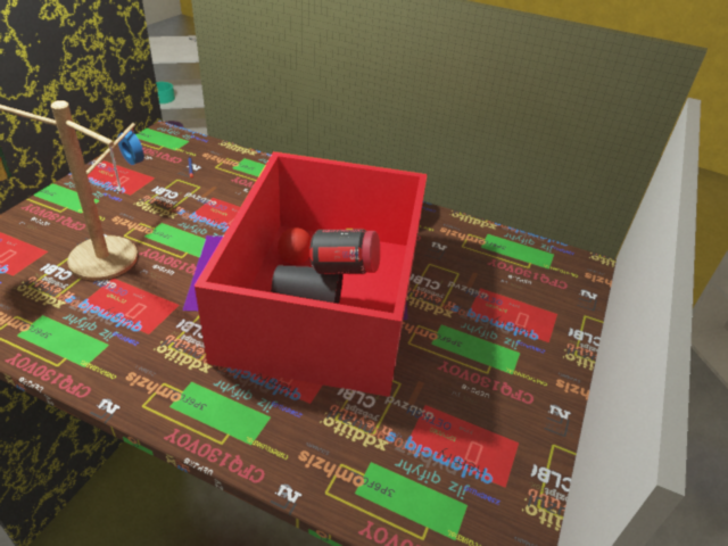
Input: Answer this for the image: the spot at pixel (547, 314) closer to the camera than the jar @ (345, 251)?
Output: nope
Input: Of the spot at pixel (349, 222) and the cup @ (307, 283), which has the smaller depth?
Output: cup @ (307, 283)
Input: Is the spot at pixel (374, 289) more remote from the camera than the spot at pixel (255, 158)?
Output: nope
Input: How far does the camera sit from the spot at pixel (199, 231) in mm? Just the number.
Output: 1219
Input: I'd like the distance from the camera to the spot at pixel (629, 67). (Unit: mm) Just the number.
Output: 1212
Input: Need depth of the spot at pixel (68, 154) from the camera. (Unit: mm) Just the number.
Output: 969
